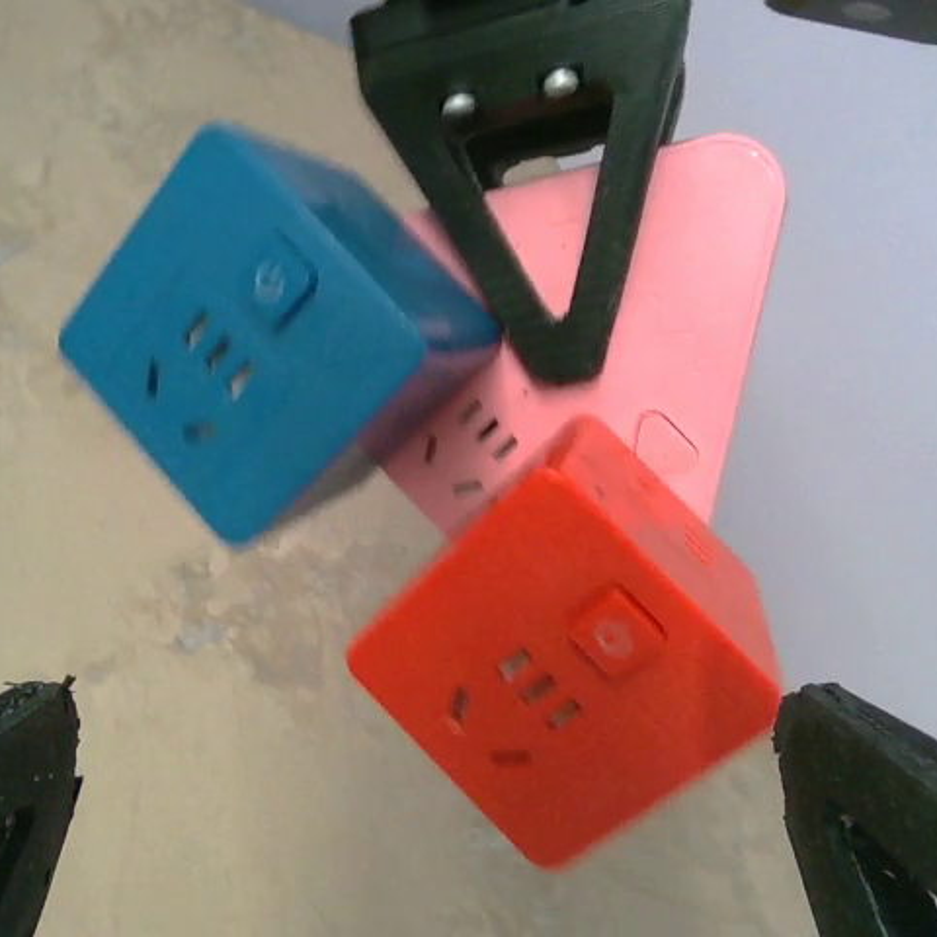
[request] Suppose someone rolled the blue cube adapter directly at the socket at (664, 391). Would it head toward the right or left of the photo?
[reply] Right.
[request] If the socket and the blue cube adapter got mixed up and traded places, where would the blue cube adapter sit relative to the socket afterward, right or left?
[reply] Right.
[request] In pixel coordinates with the origin at the top-left and y increasing downward, which has the larger y value: the blue cube adapter or the plug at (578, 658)?
[reply] The plug.
